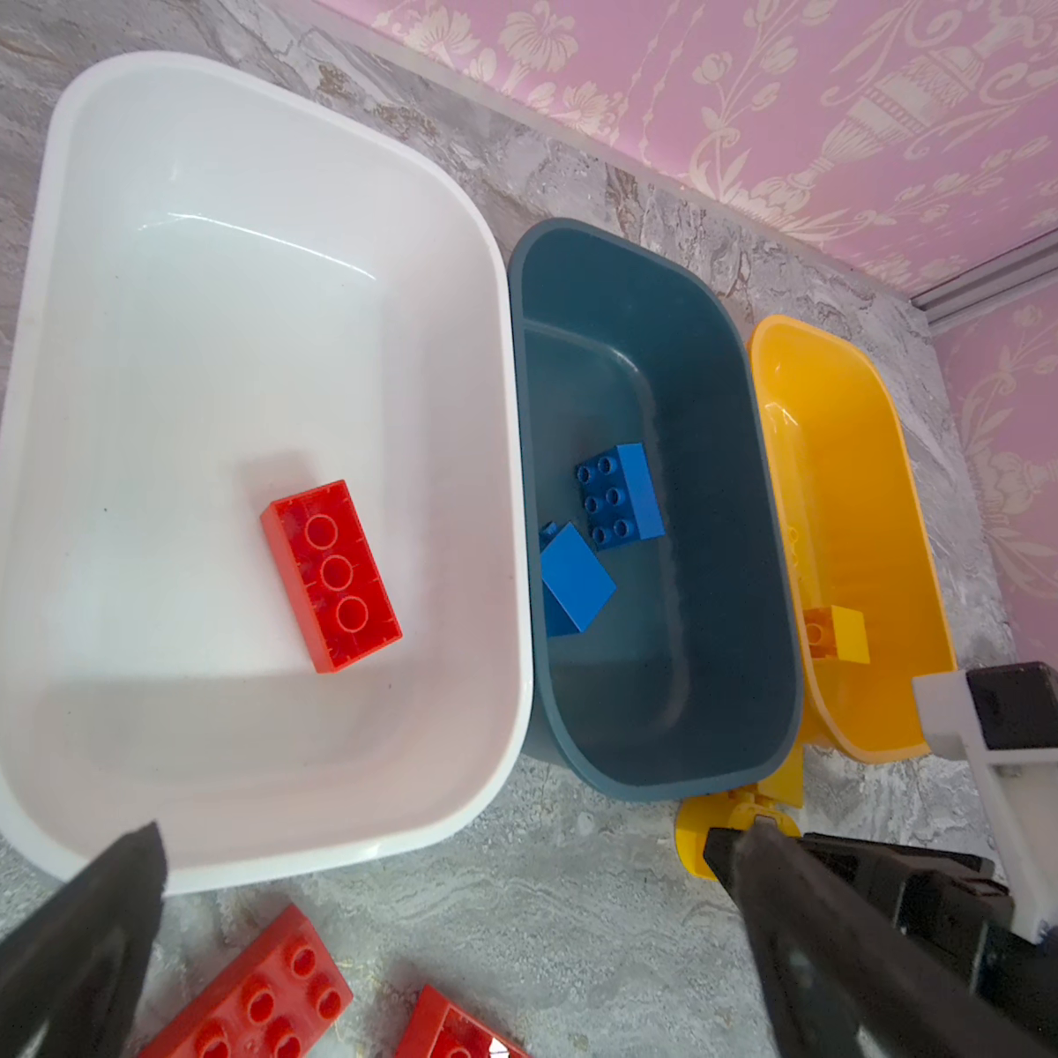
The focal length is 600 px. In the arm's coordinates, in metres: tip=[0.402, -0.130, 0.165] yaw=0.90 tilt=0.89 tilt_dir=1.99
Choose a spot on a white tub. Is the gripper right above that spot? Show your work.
White tub: at (266, 317)
Spot straight below the gripper: (243, 780)
Error right in the picture ≈ -0.007 m, ignoring height (the point only appears right of the landing spot because of the viewpoint)
Error up in the picture ≈ 0.177 m
Picture right, in the arm's axes = (cos(yaw), sin(yaw)) = (cos(0.90), sin(0.90)) = (0.622, 0.783)
Picture up, in the arm's axes = (-sin(yaw), cos(yaw)) = (-0.783, 0.622)
Move = error right * picture right + error up * picture up = -0.007 * (0.622, 0.783) + 0.177 * (-0.783, 0.622) = (-0.143, 0.105) m
New position = tip + move = (0.402, -0.130) + (-0.143, 0.105) = (0.259, -0.025) m
Distance to move = sqrt((-0.143)^2 + 0.105^2) = 0.177 m
Lined up (within 0.02 m)? 0.177 >= 0.02, so no
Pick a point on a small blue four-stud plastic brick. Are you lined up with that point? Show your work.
Small blue four-stud plastic brick: at (619, 497)
Spot straight below the gripper: (243, 780)
Error right in the picture ≈ 0.170 m
Error up in the picture ≈ 0.121 m
Picture right, in the arm's axes = (cos(yaw), sin(yaw)) = (cos(0.90), sin(0.90)) = (0.622, 0.783)
Picture up, in the arm's axes = (-sin(yaw), cos(yaw)) = (-0.783, 0.622)
Move = error right * picture right + error up * picture up = 0.170 * (0.622, 0.783) + 0.121 * (-0.783, 0.622) = (0.011, 0.208) m
New position = tip + move = (0.402, -0.130) + (0.011, 0.208) = (0.413, 0.078) m
Distance to move = sqrt(0.011^2 + 0.208^2) = 0.208 m
Lined up (within 0.02 m)? 0.208 >= 0.02, so no
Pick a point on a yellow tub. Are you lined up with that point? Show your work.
Yellow tub: at (860, 563)
Spot straight below the gripper: (243, 780)
Error right in the picture ≈ 0.403 m
Error up in the picture ≈ 0.114 m
Picture right, in the arm's axes = (cos(yaw), sin(yaw)) = (cos(0.90), sin(0.90)) = (0.622, 0.783)
Picture up, in the arm's axes = (-sin(yaw), cos(yaw)) = (-0.783, 0.622)
Move = error right * picture right + error up * picture up = 0.403 * (0.622, 0.783) + 0.114 * (-0.783, 0.622) = (0.161, 0.386) m
New position = tip + move = (0.402, -0.130) + (0.161, 0.386) = (0.563, 0.256) m
Distance to move = sqrt(0.161^2 + 0.386^2) = 0.418 m
Lined up (within 0.02 m)? 0.418 >= 0.02, so no
